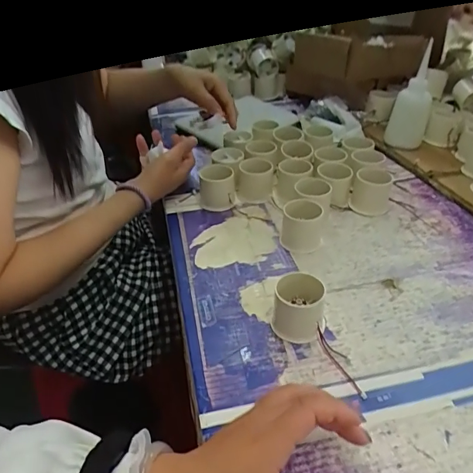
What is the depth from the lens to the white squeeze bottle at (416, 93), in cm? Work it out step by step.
Edge pixels: (433, 38), (396, 147)
Real span across the line of sight ≈ 19.7 cm
Span in the image = √((433 − 396)² + (147 − 38)²) = 115 px
Focal length ≈ 430 px
Distance from the camera = focal length × real span ÷ span in the image = 430 × 19.7 ÷ 115 = 73.7 cm
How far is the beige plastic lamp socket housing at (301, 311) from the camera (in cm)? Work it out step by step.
Edge pixels: (298, 271), (298, 343)
Real span across the line of sight ≈ 7.3 cm
Span in the image = 343 − 271 = 72 px
Distance from the camera = focal length × real span ÷ span in the image = 430 × 7.3 ÷ 72 = 43.6 cm
